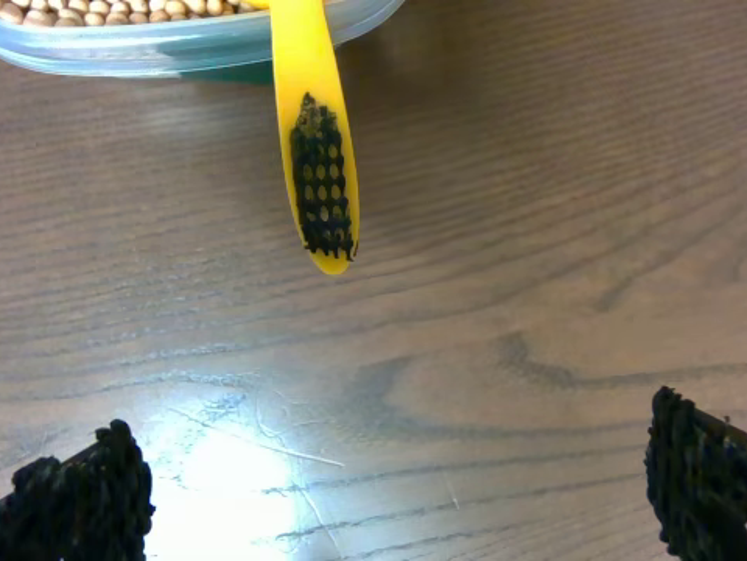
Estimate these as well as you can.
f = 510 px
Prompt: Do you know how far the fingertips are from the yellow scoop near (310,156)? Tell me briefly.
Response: Measured at the fingertips, my distance to the yellow scoop near (310,156) is 9.7 cm.

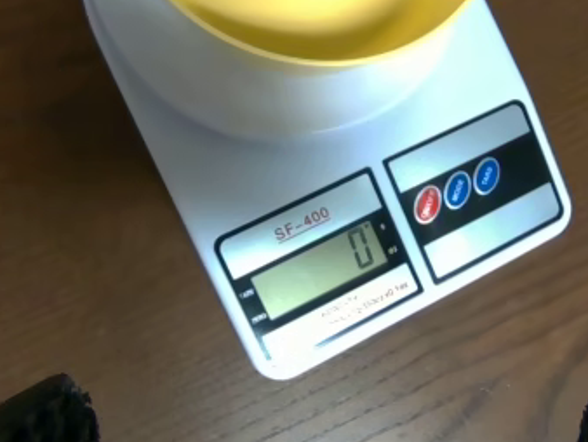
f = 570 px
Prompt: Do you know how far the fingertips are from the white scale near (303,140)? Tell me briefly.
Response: Measured at the fingertips, my distance to the white scale near (303,140) is 14.0 cm.

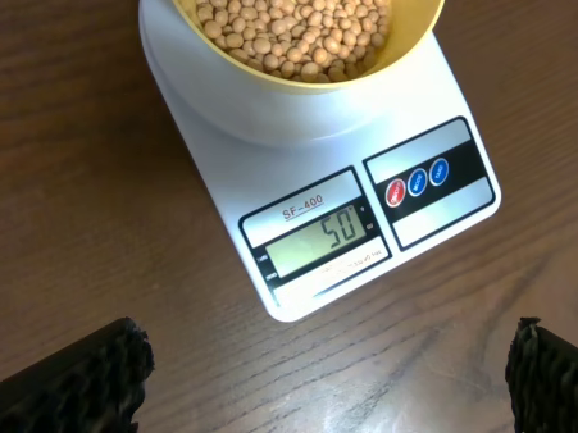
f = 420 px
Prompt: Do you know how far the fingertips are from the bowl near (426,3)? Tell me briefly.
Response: Measured at the fingertips, my distance to the bowl near (426,3) is 16.0 cm.

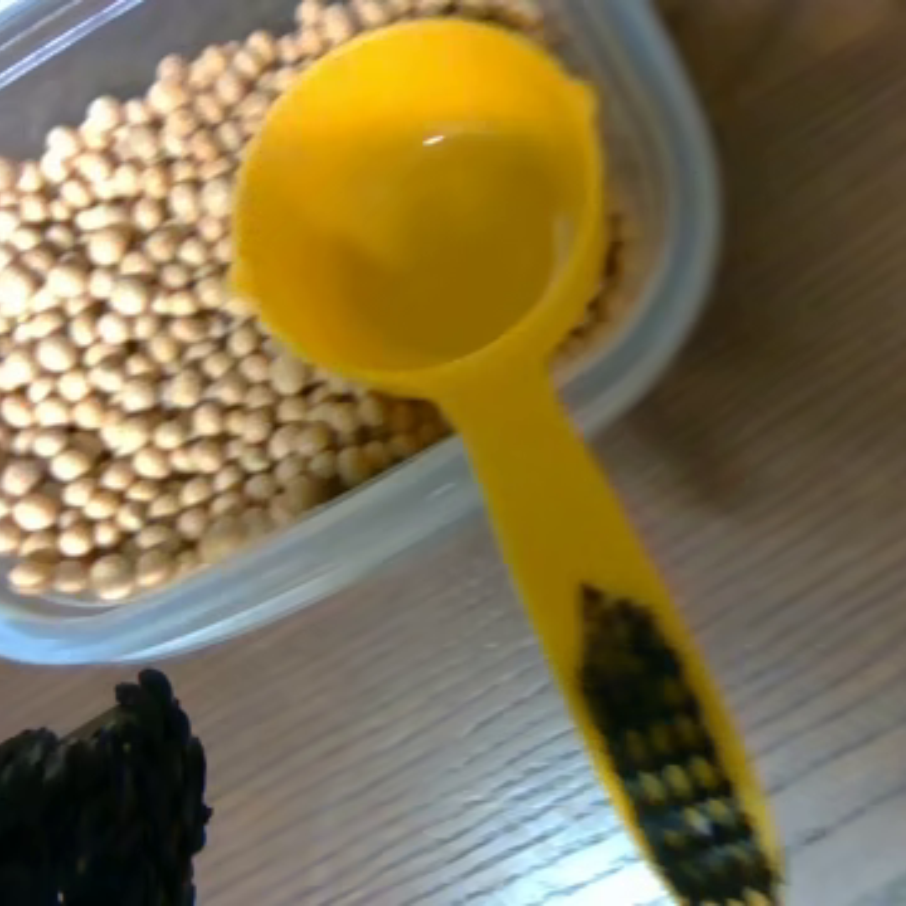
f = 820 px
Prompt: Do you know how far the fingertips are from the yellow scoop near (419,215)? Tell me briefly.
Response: Measured at the fingertips, my distance to the yellow scoop near (419,215) is 11.0 cm.

